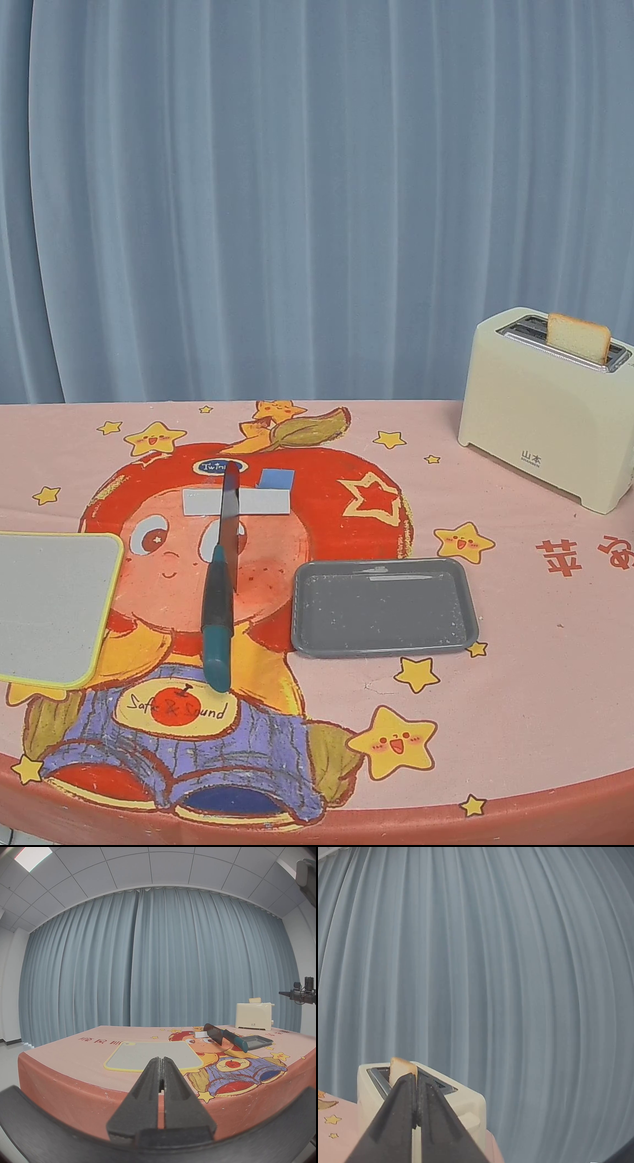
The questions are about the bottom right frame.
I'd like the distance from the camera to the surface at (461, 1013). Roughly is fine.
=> 0.83 m
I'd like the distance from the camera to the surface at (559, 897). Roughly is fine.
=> 0.83 m
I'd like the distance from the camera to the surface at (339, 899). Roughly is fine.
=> 0.93 m
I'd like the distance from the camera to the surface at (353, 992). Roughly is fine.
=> 0.89 m
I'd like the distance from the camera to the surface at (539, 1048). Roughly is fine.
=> 0.82 m
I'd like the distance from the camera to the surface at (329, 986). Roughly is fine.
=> 0.85 m
